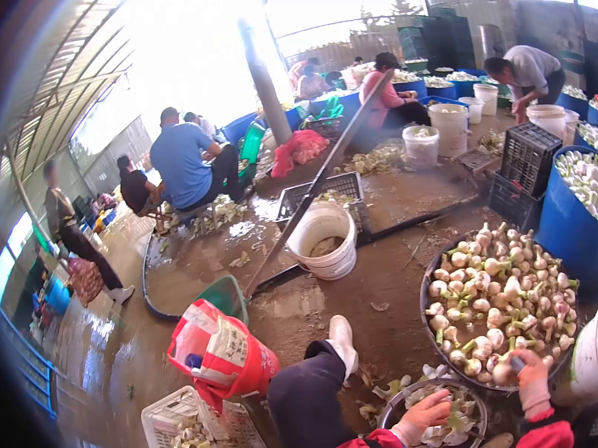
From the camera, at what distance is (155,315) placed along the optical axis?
4.733 feet

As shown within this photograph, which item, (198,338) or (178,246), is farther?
(178,246)

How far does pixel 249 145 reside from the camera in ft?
8.114

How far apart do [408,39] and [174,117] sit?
4.807 meters

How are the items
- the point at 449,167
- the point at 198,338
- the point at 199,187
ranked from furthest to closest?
the point at 199,187 > the point at 449,167 > the point at 198,338

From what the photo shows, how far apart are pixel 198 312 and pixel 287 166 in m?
1.413

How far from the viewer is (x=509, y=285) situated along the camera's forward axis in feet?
1.479

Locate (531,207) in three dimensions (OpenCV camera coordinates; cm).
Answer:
(109.2, -9.5, 68.3)

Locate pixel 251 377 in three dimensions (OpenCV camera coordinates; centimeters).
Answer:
(-17.3, 47.7, 61.1)

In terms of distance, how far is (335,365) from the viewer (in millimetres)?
499

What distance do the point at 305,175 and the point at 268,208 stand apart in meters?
0.404

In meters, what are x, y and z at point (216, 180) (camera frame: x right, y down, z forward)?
(-0.651, -0.334, 1.704)

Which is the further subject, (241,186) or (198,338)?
(241,186)

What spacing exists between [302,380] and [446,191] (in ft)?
4.474

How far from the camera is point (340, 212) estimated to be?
981mm

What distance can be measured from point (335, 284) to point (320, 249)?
19.9cm

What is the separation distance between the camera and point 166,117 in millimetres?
1424

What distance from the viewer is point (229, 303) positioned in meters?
1.133

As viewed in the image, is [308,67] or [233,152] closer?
[233,152]

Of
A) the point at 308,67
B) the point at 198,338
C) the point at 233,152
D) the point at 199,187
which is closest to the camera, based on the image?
the point at 198,338

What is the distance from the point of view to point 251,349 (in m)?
0.637

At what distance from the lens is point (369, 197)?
1416mm

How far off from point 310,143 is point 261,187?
21.93 inches
